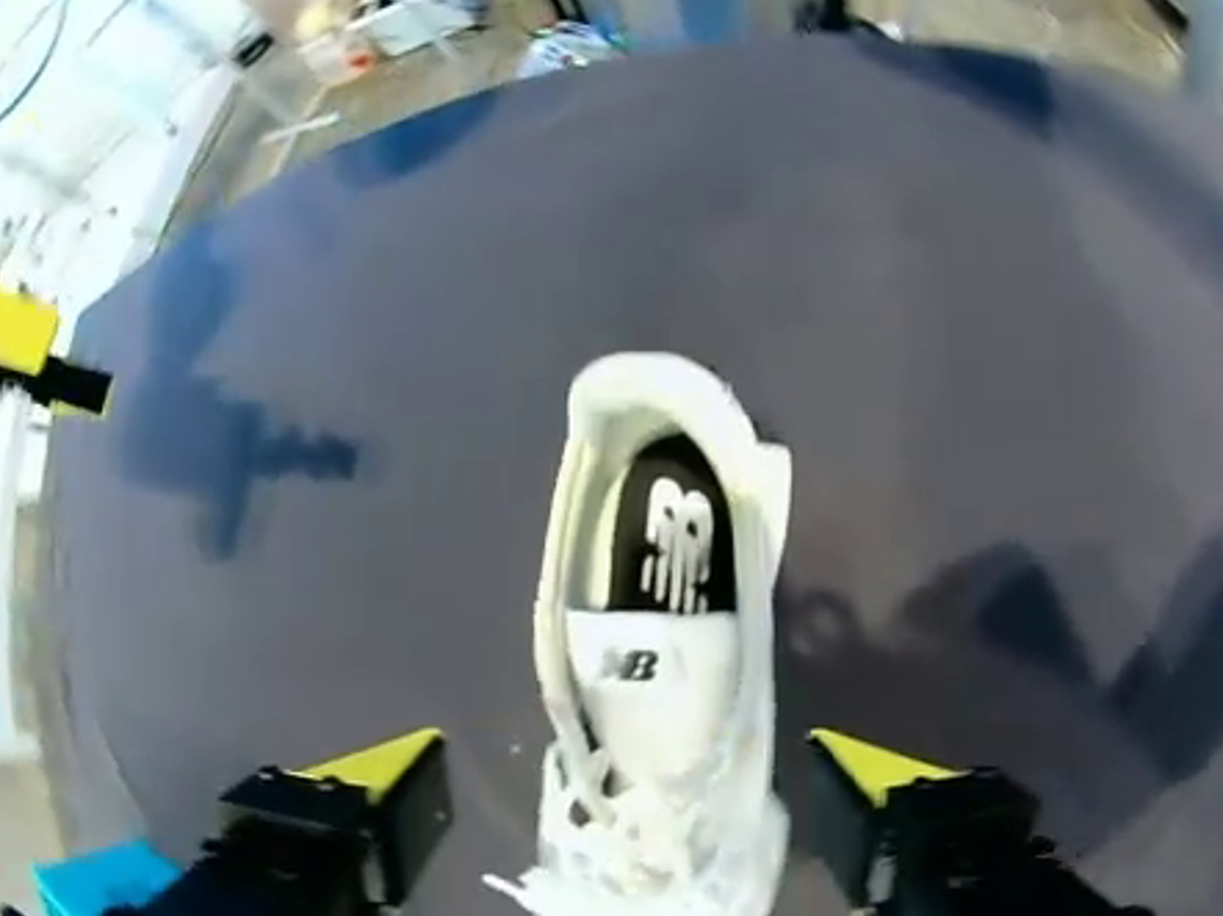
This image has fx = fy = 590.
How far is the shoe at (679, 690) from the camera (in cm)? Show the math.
Real span ~ 7.8 cm
Edges: (536, 667), (776, 707)
Span in the image = sqrt((776 - 536)**2 + (707 - 667)**2) = 243 px
Distance from the camera = focal length * real span / span in the image = 590 * 7.8 / 243 = 18.9 cm
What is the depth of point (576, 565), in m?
0.210
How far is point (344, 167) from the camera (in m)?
0.379
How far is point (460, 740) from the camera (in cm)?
28.6
